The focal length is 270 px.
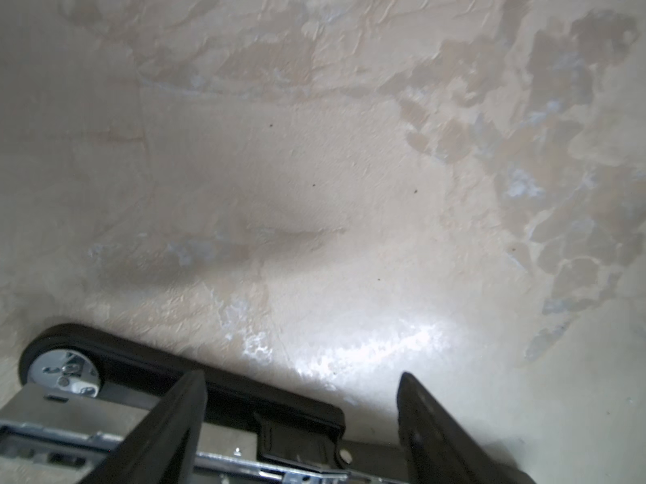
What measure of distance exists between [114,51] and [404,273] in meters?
0.16

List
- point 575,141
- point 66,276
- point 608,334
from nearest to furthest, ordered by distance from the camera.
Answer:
point 66,276
point 575,141
point 608,334

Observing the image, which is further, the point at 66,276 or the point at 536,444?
the point at 536,444

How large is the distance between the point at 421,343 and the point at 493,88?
125 mm

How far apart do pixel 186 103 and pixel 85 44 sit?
4.2 cm

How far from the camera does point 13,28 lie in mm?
89

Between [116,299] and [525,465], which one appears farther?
[525,465]

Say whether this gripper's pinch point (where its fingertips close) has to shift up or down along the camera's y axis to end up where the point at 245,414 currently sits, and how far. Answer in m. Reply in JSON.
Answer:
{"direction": "down", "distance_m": 0.030}

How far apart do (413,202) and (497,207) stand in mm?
47

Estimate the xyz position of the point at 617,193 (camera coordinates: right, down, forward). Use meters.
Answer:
(0.160, -0.025, 0.163)

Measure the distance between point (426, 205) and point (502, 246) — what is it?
0.164ft

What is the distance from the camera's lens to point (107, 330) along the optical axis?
0.12 m

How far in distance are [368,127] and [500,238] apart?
9.1 cm

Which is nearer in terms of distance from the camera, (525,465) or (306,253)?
(306,253)

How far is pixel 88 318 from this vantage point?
0.12m

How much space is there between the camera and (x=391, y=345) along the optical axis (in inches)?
5.96

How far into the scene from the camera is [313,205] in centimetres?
12.7

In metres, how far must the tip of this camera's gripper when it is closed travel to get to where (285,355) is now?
0.04

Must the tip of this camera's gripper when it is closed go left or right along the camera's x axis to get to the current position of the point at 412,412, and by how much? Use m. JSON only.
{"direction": "right", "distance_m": 0.036}

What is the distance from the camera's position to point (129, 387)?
118 millimetres

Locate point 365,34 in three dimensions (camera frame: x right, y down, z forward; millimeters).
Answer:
(18, -85, 118)

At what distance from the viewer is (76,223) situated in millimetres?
106

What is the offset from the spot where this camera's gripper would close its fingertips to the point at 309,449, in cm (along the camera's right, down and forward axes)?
(0.3, 4.1, 3.1)

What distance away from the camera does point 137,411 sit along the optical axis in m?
0.11

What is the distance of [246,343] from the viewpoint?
0.13 m

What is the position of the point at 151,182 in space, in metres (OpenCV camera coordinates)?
(-0.074, -0.024, 0.110)

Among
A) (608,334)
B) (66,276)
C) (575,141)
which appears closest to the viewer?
(66,276)
